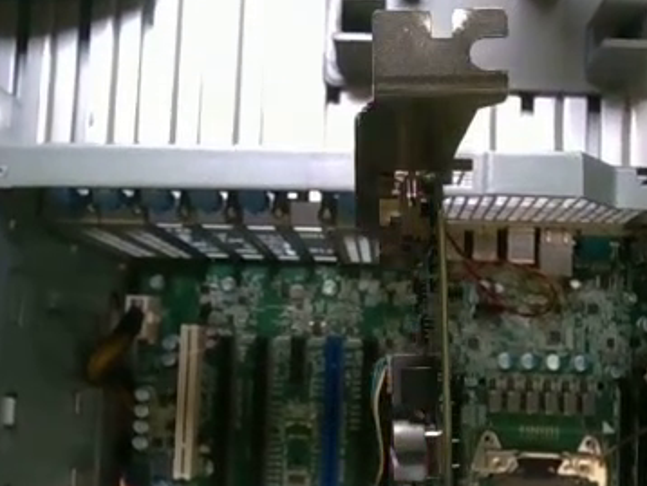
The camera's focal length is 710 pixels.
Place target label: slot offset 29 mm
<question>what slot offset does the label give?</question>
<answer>The label gives a slot offset of 29 mm.</answer>
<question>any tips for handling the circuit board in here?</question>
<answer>Ground yourself first, hold it by its edges and avoid touching the components or contacts.</answer>
<question>Tell me the distance from the viewpoint to the motherboard seen at 297,423. Answer in cm. No need to be exact. Just the number.</question>
<answer>40</answer>
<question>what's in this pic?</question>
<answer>It's the inside of an open computer case, with a green motherboard, expansion slots and an upright card on a metal bracket, plus some loose wires.</answer>
<question>Estimate depth: point 304,429. Answer in cm. No need to be exact. Just the number.</question>
<answer>40</answer>
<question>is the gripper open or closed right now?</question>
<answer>I can't tell, no gripper fingers are clearly visible in this view.</answer>
